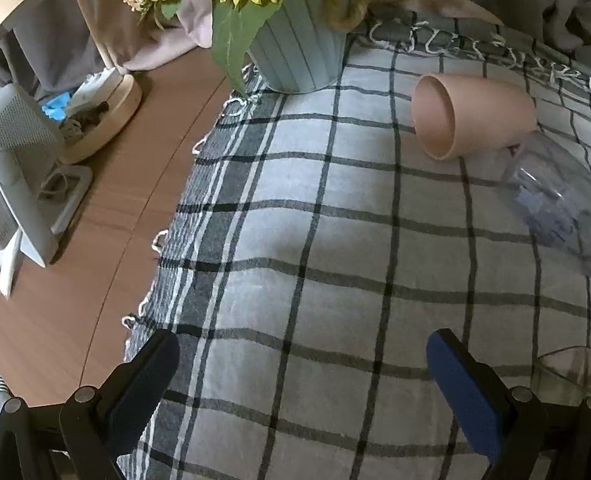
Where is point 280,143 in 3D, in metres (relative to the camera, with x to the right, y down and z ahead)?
(-0.014, -0.092, 0.275)

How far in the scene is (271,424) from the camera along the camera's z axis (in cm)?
17.1

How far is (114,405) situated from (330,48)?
32.2 centimetres

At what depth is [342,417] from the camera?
6.52 inches

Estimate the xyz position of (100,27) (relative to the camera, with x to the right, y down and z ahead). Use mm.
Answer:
(-337, -365, 336)

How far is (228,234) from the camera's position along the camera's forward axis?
0.239m

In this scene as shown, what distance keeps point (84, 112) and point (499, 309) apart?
537mm

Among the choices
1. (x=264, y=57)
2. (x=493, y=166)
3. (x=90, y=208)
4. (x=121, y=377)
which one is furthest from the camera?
(x=90, y=208)

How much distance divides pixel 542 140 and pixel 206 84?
1.290 feet

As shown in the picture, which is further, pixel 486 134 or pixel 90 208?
pixel 90 208

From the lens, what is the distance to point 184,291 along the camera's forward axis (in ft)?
0.732

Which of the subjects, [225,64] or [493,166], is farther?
[493,166]

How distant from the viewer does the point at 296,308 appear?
0.666 ft

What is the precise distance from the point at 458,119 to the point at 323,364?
7.71 inches

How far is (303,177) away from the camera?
0.825 feet

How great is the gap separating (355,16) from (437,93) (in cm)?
11.4

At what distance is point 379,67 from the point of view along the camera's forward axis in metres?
0.311

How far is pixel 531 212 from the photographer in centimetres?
16.7

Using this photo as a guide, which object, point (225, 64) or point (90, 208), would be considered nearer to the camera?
point (225, 64)

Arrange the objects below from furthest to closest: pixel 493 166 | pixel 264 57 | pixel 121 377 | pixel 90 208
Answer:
pixel 90 208 > pixel 264 57 > pixel 493 166 > pixel 121 377

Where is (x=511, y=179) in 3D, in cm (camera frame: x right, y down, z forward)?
(15.2, -4.3, 17.0)

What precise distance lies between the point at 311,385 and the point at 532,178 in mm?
204

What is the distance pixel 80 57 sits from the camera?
0.442 metres
